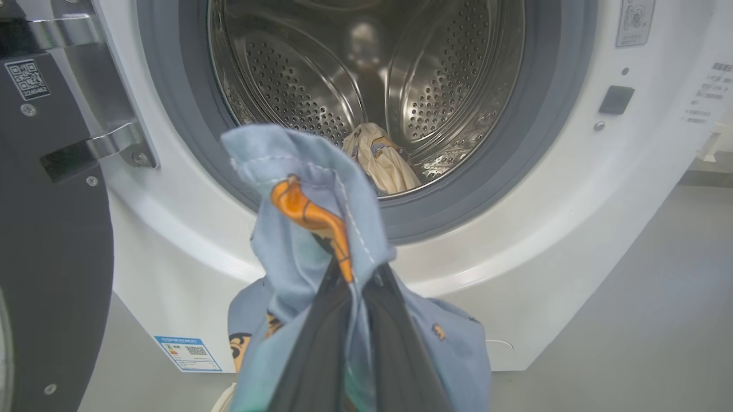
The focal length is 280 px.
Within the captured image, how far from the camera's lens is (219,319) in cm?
34.3

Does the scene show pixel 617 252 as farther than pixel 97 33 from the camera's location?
Yes

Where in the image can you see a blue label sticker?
(186,352)

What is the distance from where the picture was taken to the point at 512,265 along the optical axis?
304 millimetres

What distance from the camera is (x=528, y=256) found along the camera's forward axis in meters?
0.297

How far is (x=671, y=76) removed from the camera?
200 mm

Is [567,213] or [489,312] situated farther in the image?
[489,312]

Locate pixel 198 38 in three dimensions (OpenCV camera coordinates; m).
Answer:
(-0.134, -0.129, 0.220)

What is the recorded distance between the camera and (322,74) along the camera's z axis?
524 millimetres

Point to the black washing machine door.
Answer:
(51, 258)

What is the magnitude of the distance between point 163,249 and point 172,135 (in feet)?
0.389

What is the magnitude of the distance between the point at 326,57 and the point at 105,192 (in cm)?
41.0

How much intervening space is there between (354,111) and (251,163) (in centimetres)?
50.6

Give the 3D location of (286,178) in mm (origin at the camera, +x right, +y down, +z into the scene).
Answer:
(-22, -5, 77)

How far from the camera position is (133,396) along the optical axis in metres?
0.415

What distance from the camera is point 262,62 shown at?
0.523 metres

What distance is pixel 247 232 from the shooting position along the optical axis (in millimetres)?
289

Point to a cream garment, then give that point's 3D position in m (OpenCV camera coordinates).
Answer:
(380, 159), at (0.023, -0.059, 0.428)

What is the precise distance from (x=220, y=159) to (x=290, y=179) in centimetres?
19.7

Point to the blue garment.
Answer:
(298,241)

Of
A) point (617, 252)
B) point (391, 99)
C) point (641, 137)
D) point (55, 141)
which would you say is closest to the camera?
point (55, 141)
